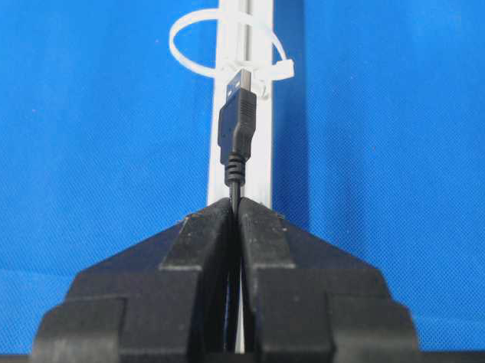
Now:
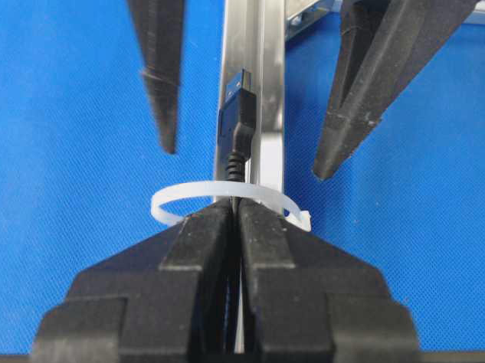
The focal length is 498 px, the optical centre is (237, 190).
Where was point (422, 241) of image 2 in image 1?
[388, 106]
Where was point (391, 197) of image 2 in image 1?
[363, 73]
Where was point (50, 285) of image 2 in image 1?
[86, 135]
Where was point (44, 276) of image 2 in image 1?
[81, 129]
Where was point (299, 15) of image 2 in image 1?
out of view
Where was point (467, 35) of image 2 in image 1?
out of view
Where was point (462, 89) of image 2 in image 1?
out of view
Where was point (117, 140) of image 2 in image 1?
[136, 29]
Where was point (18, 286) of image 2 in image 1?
[61, 136]
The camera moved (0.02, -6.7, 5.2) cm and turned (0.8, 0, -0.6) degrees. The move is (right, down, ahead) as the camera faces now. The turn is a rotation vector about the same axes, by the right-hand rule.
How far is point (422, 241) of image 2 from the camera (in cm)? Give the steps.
In image 1: (388, 106)
Lens distortion: small
Corrected for the turn = (388, 106) rotated by (-0.8, 0, 0.6) degrees = (388, 115)
Parallax in y = 115 - 241 = -126 px
Pixels from centre = 115 - 190 = -75 px
Depth = (focal length · move down - pixels from centre · move ahead) / parallax = (498 · (-6.7) - (-75) · 5.2) / (-126) = (-3336.6 - (-390)) / (-126) = -2946.6 / (-126) = 23.4 cm
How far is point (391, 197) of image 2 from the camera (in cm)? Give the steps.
In image 1: (363, 73)
Lens distortion: small
Corrected for the turn = (363, 73) rotated by (-0.8, 0, 0.6) degrees = (364, 82)
Parallax in y = 82 - 197 = -115 px
Pixels from centre = 82 - 190 = -108 px
Depth = (focal length · move down - pixels from centre · move ahead) / parallax = (498 · (-6.7) - (-108) · 5.2) / (-115) = (-3336.6 - (-561.6)) / (-115) = -2775 / (-115) = 24.1 cm
